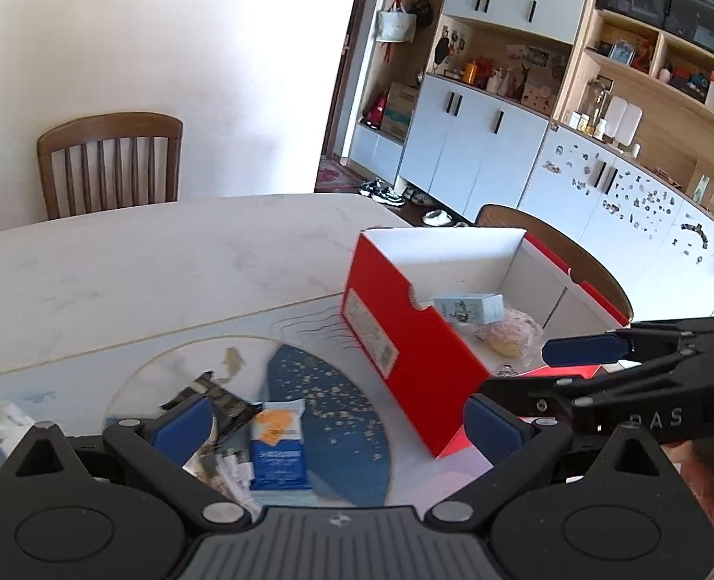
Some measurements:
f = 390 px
- Is the distance from the camera to the surface at x=64, y=47 smaller than the distance from the camera to the surface at x=450, y=246?
(a) No
(b) Yes
- a
- Which of the surface at x=472, y=472 or the surface at x=552, y=545 is the shorter distance from the camera?
(a) the surface at x=472, y=472
(b) the surface at x=552, y=545
- b
- What's the z-distance of the surface at x=266, y=271 from the camera?
(a) 110 cm
(b) 49 cm
(c) 73 cm
(d) 164 cm
- b
- Which sits further from the lens, the surface at x=67, y=307 or the surface at x=626, y=275?
(a) the surface at x=626, y=275
(b) the surface at x=67, y=307
- a
- Please estimate how far the surface at x=67, y=307 lies from the surface at x=472, y=472.
(a) 27 cm
(b) 45 cm
- b
